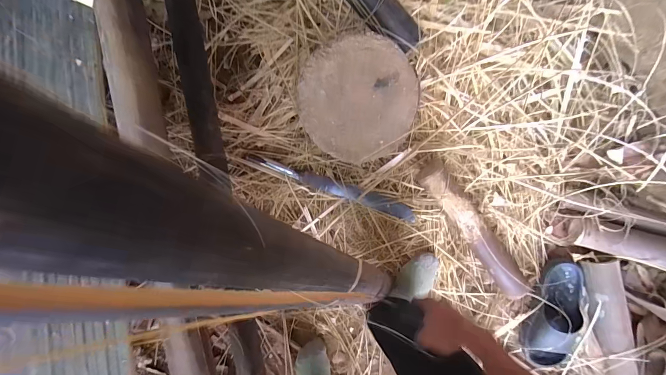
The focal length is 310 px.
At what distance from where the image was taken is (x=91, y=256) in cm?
9.5

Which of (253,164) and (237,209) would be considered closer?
(237,209)

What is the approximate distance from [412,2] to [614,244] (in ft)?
2.42

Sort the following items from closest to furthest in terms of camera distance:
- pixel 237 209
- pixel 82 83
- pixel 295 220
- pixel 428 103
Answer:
pixel 237 209, pixel 82 83, pixel 428 103, pixel 295 220

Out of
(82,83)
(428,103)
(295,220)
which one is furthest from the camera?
(295,220)

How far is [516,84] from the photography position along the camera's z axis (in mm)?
719

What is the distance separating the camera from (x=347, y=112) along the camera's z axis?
2.036 feet

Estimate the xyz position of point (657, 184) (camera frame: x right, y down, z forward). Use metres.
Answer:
(0.763, -0.006, 0.735)

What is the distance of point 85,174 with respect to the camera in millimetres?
88

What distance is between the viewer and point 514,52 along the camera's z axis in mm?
675

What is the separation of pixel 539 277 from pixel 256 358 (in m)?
0.72

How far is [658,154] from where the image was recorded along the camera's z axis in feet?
2.26

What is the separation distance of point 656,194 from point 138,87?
1.10m

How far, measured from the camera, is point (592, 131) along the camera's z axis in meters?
0.72

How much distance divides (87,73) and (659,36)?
40.16 inches

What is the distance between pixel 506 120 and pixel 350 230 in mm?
460

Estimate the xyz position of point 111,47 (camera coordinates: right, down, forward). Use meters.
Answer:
(-0.316, -0.201, 0.447)

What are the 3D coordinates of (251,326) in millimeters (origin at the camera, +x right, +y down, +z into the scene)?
(-176, 301, 676)

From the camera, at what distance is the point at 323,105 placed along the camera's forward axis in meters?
0.61

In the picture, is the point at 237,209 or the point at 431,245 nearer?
the point at 237,209

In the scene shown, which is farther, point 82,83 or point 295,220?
point 295,220

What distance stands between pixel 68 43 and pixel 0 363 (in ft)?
1.55

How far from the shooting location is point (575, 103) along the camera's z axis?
0.71 metres
